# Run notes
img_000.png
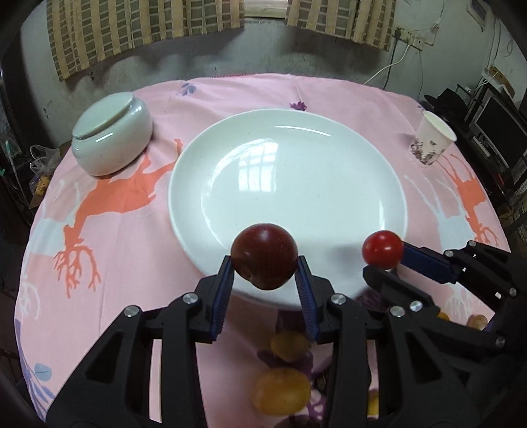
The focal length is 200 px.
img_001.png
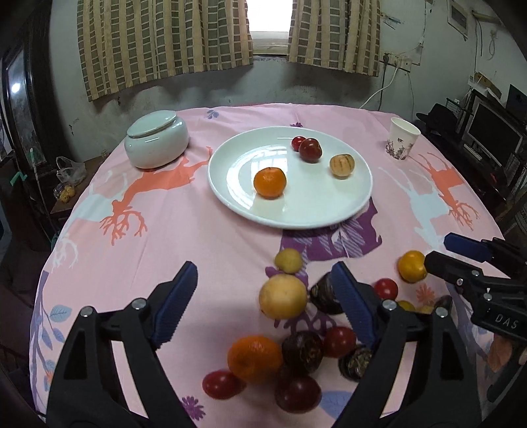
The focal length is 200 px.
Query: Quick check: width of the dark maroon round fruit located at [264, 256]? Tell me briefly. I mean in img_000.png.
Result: 39 millimeters
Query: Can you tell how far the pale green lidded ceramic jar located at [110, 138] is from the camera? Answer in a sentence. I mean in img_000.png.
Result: That's 191 millimeters.
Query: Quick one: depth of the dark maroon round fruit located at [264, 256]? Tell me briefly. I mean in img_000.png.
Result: Roughly 105 millimeters from the viewpoint.
